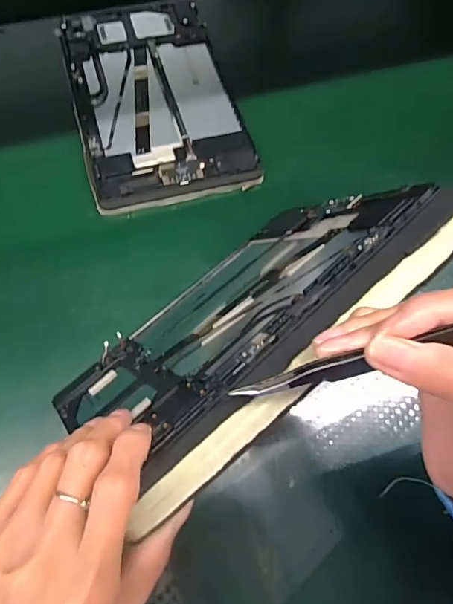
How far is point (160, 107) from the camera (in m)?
0.435
